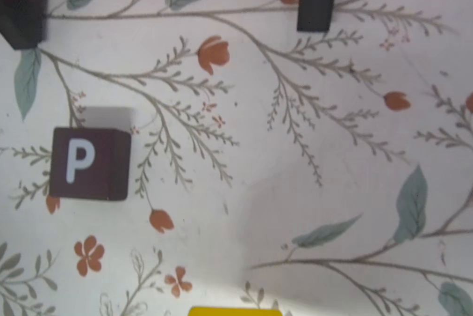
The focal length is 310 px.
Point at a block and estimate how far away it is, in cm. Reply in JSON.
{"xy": [89, 153], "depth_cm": 13.6}
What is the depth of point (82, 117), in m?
0.156
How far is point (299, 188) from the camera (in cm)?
13.3
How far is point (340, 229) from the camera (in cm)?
12.9
